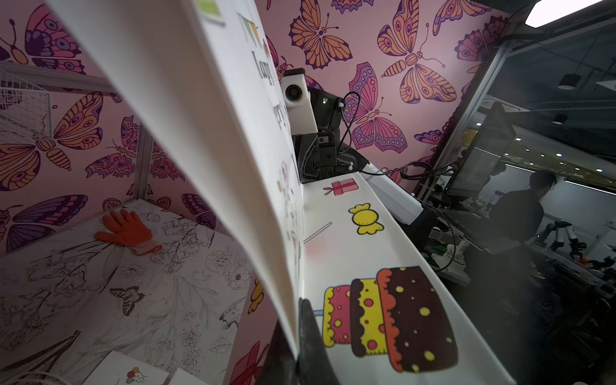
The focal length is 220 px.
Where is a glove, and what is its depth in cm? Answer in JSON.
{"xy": [131, 234], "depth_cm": 68.2}
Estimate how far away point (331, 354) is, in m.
0.088
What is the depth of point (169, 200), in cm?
89.4
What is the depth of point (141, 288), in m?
0.555
